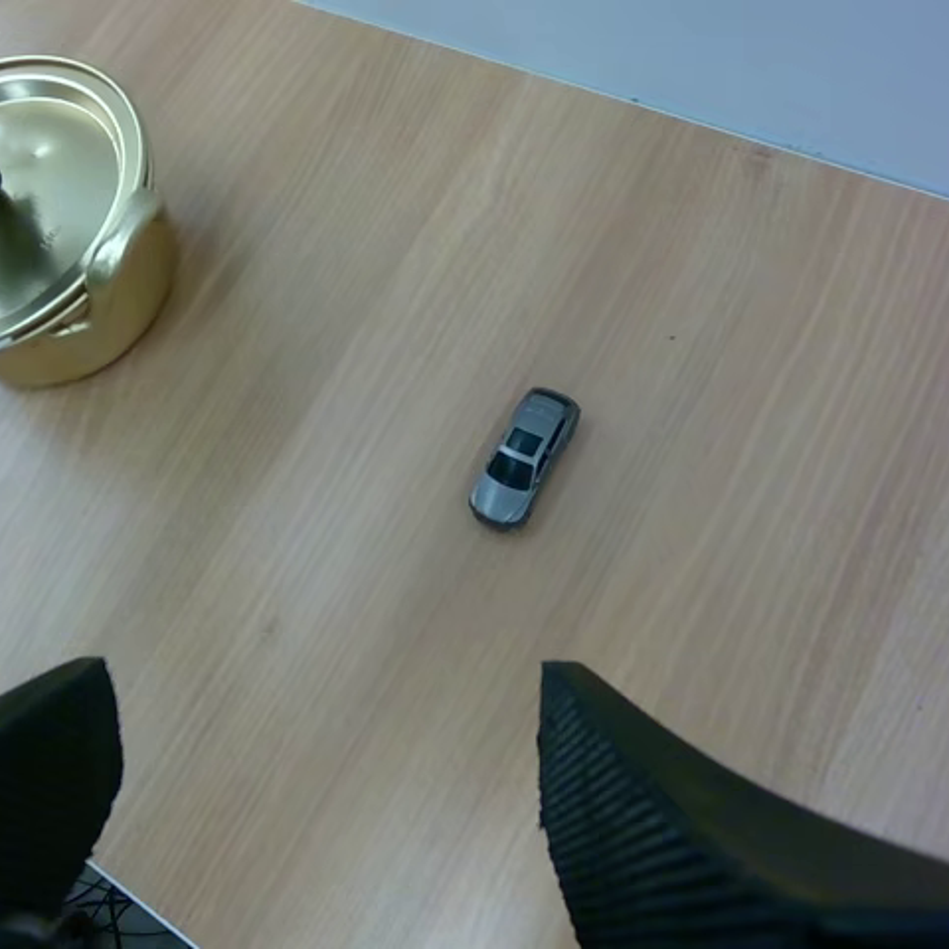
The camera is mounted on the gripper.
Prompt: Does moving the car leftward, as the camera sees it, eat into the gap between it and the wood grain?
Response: no

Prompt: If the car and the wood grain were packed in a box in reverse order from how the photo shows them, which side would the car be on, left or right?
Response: right

